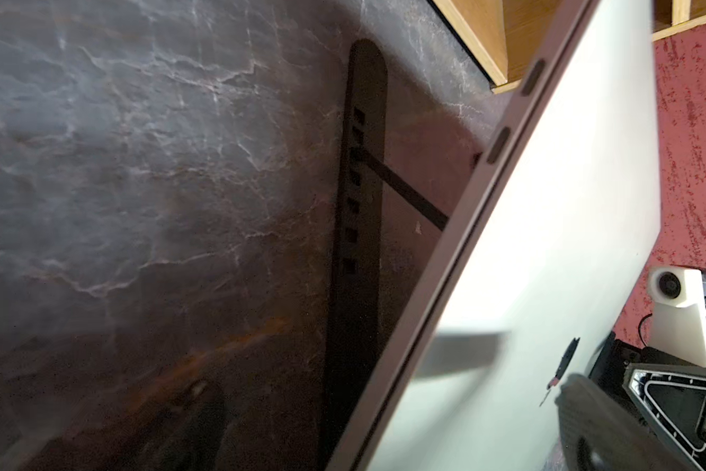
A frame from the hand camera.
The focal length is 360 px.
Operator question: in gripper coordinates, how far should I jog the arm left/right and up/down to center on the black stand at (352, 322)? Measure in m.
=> 0.017 to the left; 0.036 down
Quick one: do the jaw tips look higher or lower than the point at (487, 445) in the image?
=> higher
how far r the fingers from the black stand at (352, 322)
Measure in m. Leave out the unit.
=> 0.071
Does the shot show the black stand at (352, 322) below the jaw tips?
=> no
